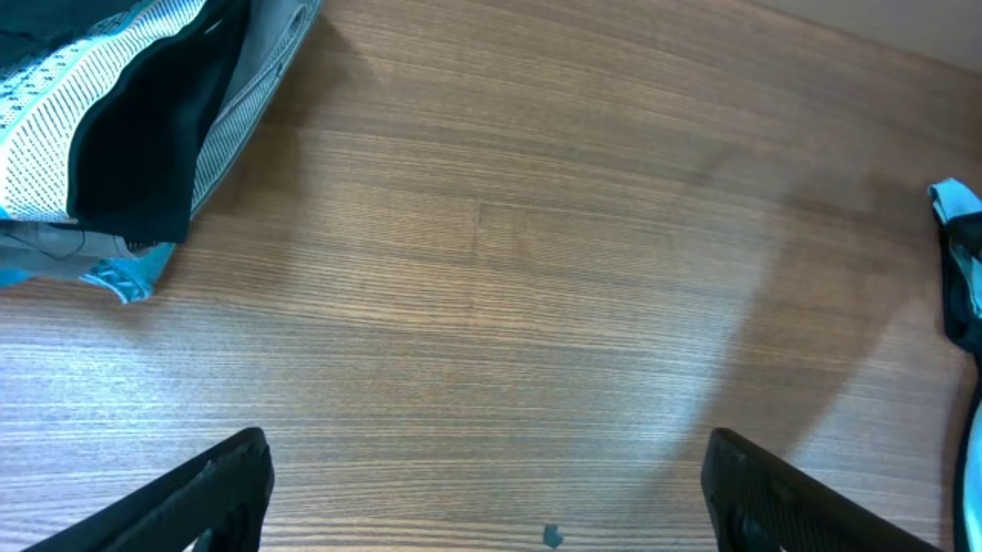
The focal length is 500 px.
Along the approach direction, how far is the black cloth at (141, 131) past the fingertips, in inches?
5.7in.
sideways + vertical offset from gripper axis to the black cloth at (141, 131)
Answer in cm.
Left 14.8cm, up 3.6cm.
